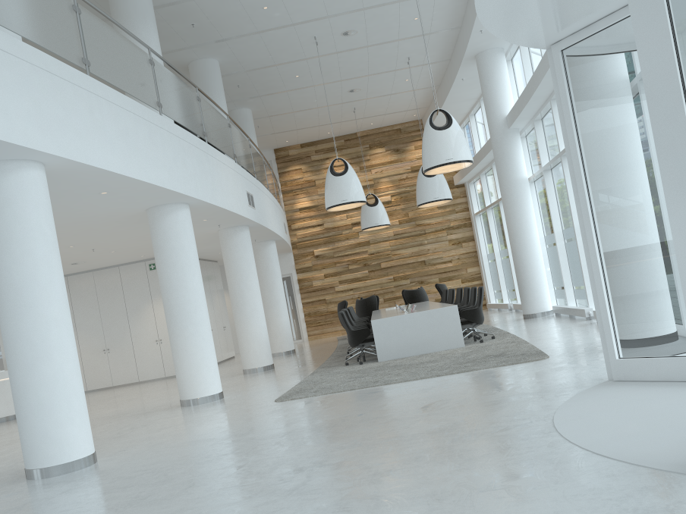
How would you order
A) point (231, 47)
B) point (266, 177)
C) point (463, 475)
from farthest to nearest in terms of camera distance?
point (266, 177) > point (231, 47) > point (463, 475)

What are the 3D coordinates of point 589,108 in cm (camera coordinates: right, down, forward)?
(218, -131, 603)

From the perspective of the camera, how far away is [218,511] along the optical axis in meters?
4.18

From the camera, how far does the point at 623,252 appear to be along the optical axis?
19.3ft

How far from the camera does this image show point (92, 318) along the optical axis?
1724cm

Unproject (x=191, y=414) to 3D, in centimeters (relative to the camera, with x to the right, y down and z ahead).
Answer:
(-208, 217, 916)

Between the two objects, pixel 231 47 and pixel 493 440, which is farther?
pixel 231 47

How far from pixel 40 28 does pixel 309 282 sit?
16420 millimetres

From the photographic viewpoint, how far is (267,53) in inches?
581

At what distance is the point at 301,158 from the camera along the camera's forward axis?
2326 centimetres

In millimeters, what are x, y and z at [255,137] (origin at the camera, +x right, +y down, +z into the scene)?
(-2363, -3212, 18337)

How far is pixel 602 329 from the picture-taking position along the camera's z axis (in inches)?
243

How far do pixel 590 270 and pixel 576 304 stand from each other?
8.55m

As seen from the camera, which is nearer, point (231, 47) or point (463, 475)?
point (463, 475)

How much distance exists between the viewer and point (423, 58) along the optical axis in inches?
667

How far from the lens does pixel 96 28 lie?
825cm

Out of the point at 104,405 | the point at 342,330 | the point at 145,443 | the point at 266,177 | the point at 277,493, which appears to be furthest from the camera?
the point at 342,330

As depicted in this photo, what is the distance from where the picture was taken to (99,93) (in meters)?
7.86

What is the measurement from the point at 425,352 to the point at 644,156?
6.40 m

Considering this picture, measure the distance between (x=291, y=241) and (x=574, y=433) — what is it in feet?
62.4

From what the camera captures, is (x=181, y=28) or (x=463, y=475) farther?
(x=181, y=28)

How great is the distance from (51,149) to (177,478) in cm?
350

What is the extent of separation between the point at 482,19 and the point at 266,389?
693 centimetres
